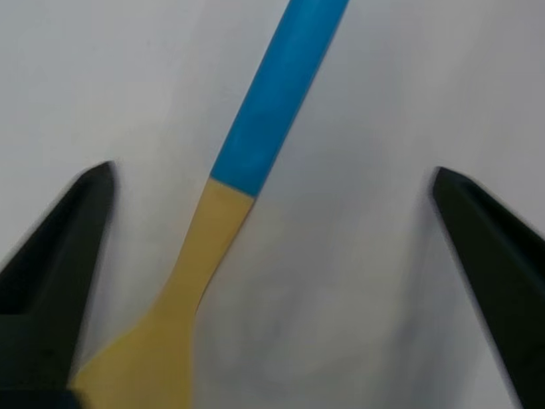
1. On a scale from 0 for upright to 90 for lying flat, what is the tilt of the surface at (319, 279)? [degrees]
Approx. 90°.
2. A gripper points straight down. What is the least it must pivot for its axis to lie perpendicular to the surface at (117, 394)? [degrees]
Approx. 4°.
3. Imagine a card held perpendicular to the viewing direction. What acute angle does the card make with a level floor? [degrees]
Approx. 7°.
